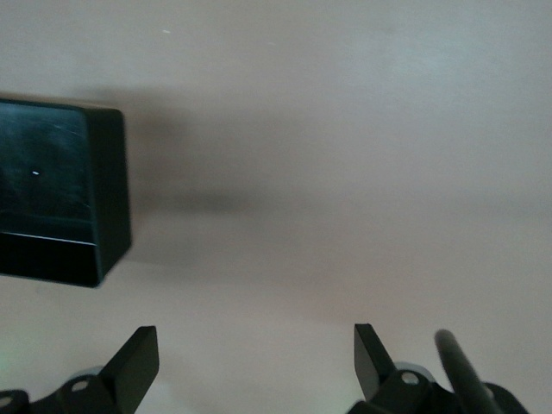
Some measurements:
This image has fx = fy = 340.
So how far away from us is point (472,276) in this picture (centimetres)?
Looks like 50.0 cm.

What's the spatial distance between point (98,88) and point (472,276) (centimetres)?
That's roughly 61.4 cm.

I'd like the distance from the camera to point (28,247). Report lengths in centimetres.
Approximately 53.0 cm.

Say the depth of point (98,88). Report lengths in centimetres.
I'd estimate 47.3 cm.

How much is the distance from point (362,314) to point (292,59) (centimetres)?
~40.1 cm

